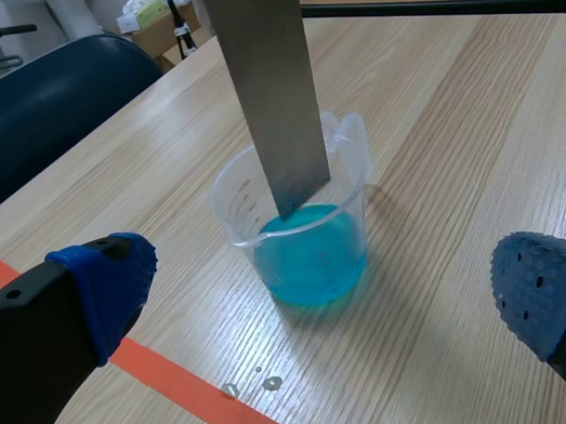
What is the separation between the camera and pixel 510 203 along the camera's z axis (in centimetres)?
30.6

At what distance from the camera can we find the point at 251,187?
0.962ft

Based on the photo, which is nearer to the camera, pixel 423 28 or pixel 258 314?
pixel 258 314

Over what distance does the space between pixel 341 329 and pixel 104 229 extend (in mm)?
261

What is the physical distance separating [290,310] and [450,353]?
10.5cm

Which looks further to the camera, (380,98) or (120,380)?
(380,98)

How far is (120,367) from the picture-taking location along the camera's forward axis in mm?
292

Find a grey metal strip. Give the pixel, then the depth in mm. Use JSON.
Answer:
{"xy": [263, 84], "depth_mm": 192}

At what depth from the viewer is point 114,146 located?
53.1 cm

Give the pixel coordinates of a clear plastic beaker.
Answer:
(303, 225)

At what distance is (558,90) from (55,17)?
8.043 feet

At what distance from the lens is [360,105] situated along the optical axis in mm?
451

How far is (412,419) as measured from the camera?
0.22 metres

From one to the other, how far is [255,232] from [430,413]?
15.5 cm

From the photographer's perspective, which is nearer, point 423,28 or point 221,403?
point 221,403

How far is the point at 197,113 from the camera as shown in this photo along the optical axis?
1.758 ft

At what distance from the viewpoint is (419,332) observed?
25.3 cm

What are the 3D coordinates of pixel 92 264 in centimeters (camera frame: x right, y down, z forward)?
(-4.0, 1.1, 8.9)

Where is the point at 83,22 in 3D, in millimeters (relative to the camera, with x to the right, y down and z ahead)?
(-986, -941, 2155)
